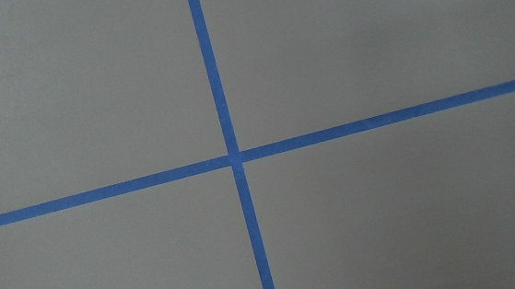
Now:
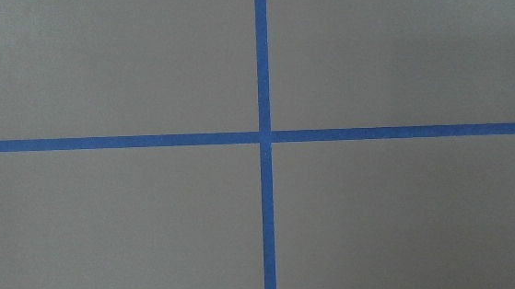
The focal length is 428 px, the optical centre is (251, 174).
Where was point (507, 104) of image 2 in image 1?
[459, 75]
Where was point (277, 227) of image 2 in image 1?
[266, 243]
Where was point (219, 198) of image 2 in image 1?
[204, 227]
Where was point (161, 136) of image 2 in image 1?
[135, 180]
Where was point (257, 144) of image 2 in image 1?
[229, 168]
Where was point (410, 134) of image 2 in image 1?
[373, 125]
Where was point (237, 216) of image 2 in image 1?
[225, 241]
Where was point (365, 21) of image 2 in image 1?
[305, 27]
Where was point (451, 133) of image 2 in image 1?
[413, 115]
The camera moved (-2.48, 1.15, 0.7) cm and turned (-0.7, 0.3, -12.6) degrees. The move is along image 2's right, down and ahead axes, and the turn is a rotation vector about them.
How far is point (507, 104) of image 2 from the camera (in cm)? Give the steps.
Match in image 1: (459, 75)
Lens distortion: small
With the camera's turn undone = (459, 75) rotated by (0.7, -0.3, 12.6) degrees = (474, 117)
Parallax in x = 474 − 507 = -33 px
Pixels from centre = 474 − 251 = 223 px
Depth = (focal length × move right − pixels from centre × move ahead) / parallax = (428 × (-2.48) − 223 × 0.7) / (-33) = (-1061.44 − 156.1) / (-33) = -1217.54 / (-33) = 36.9 cm
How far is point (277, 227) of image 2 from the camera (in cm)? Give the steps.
Match in image 1: (266, 243)
Lens distortion: small
With the camera's turn undone = (266, 243) rotated by (0.7, -0.3, 12.6) degrees = (249, 239)
Parallax in x = 249 − 277 = -28 px
Pixels from centre = 249 − 251 = -2 px
Depth = (focal length × move right − pixels from centre × move ahead) / parallax = (428 × (-2.48) − (-2) × 0.7) / (-28) = (-1061.44 − (-1.4)) / (-28) = -1060.04 / (-28) = 37.9 cm
